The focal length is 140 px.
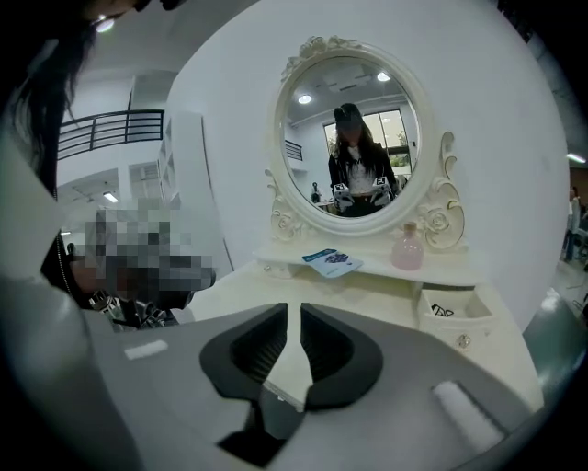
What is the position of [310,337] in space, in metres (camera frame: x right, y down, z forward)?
(0.011, 0.076, 0.089)

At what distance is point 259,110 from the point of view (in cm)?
48.3

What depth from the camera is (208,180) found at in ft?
3.05

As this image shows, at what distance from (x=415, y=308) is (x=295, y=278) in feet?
1.24

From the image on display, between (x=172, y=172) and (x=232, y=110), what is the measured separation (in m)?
0.63

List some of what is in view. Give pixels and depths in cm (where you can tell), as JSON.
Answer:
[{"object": "oval mirror", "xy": [354, 138]}, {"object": "pink bottle", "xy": [408, 246], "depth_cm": 26.4}, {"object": "small drawer", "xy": [460, 331]}, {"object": "blue packet", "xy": [332, 262], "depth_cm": 36.5}]

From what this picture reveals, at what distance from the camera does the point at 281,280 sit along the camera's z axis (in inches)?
19.51

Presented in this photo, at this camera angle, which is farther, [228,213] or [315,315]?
[228,213]

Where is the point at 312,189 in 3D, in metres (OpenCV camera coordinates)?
(0.064, -0.165, 0.488)

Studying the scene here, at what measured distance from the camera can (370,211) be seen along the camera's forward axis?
39.2 cm

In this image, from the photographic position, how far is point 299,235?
0.54 m

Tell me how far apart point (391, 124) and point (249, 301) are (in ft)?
2.23

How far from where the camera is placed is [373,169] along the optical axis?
0.36m

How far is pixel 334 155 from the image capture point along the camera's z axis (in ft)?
1.34

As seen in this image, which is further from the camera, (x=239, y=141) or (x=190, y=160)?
(x=190, y=160)

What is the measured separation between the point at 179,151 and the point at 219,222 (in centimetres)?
61.9

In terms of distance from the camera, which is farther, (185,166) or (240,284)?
(185,166)

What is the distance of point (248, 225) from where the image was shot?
790mm
